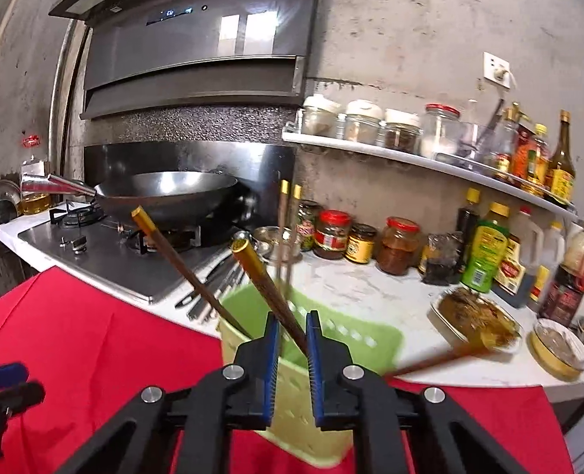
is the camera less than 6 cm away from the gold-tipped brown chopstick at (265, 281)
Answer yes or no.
no
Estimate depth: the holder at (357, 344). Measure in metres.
Approximately 0.22 m.
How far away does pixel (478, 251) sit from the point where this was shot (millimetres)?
Close to 569 mm.
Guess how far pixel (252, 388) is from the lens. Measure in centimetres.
7 cm or so.
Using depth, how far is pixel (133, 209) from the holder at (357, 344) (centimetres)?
It comes to 44 cm.
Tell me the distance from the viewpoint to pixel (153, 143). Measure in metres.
About 0.76 m.
